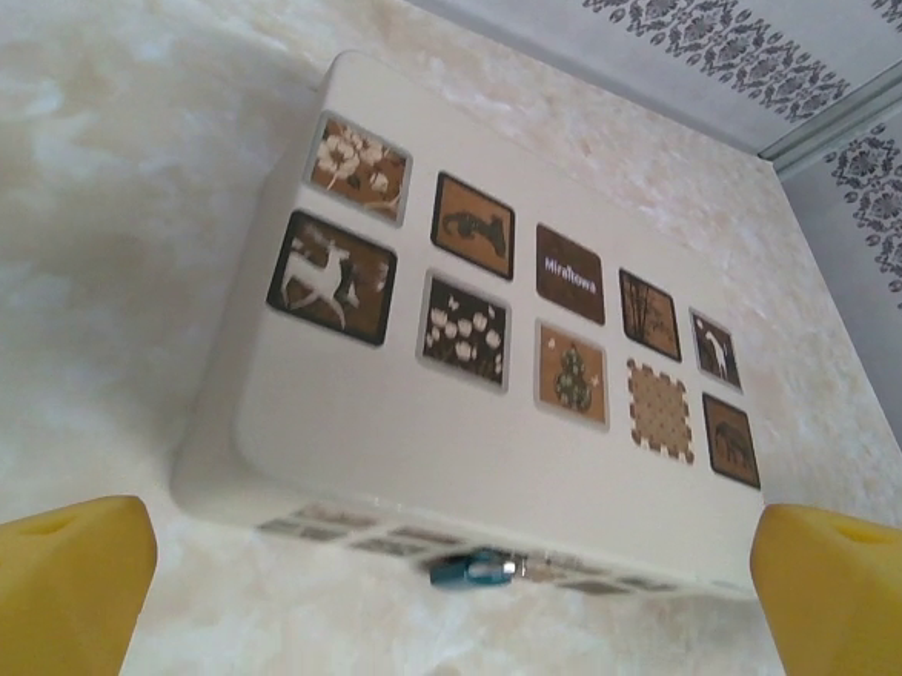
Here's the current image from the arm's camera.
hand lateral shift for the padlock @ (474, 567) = Right 9 mm.
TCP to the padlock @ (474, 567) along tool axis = 96 mm.
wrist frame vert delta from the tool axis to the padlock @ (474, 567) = Down 118 mm.
